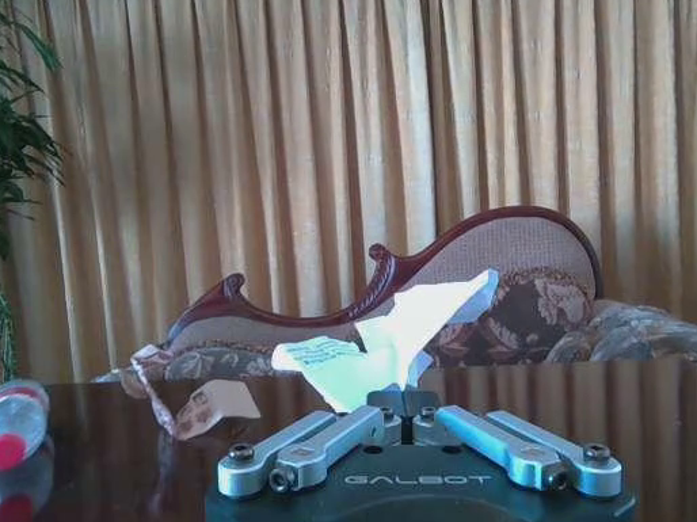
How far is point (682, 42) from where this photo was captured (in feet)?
7.717

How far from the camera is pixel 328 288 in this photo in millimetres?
2574

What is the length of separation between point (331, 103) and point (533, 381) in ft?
6.730

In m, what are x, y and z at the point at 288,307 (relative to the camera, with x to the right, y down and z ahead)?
(-0.293, 0.228, 2.629)

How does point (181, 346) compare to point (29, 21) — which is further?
point (29, 21)

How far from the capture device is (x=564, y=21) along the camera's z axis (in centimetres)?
241.0

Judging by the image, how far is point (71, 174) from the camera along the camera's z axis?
8.829 ft

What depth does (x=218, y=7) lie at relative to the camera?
2558 millimetres

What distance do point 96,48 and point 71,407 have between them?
2398mm

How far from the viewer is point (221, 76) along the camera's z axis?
8.480ft

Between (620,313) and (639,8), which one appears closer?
(620,313)

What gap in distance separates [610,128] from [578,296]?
3.755ft

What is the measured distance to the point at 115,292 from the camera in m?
2.701

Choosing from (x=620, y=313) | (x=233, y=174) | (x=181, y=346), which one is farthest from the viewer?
(x=233, y=174)

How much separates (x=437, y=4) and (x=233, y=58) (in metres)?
0.985

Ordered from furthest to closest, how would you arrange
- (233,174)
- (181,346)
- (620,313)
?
(233,174)
(181,346)
(620,313)

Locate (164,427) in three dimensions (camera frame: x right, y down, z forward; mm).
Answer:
(-218, 199, 635)

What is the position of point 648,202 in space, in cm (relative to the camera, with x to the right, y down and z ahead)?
(141.4, -27.5, 243.0)

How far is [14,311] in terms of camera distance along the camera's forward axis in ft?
8.998

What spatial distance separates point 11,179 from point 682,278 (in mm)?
2938

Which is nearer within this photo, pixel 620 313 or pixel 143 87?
pixel 620 313

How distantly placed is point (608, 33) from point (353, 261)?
1.571 m

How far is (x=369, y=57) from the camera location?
8.132 ft
